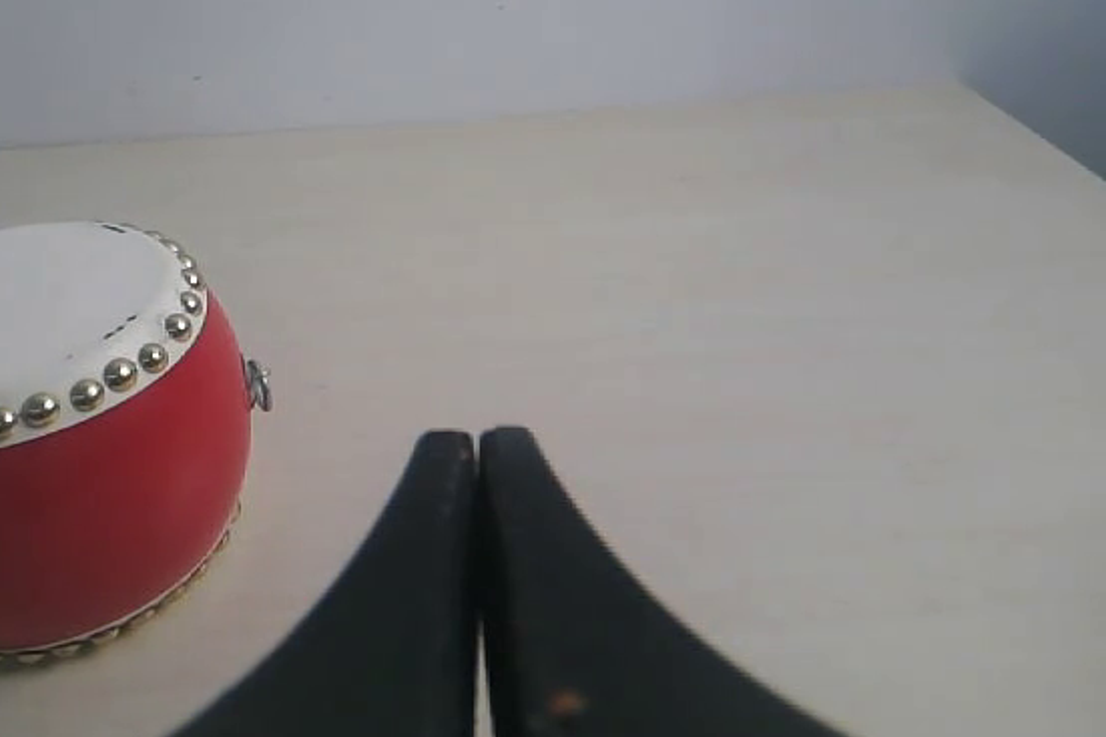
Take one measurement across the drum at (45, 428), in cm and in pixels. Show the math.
True span ≈ 14.6 cm
Edge pixels: (45, 223), (45, 657)
Span in pixels = 657 − 223 = 434 px
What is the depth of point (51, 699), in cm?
31.8
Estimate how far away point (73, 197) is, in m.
0.616
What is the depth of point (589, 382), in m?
0.448
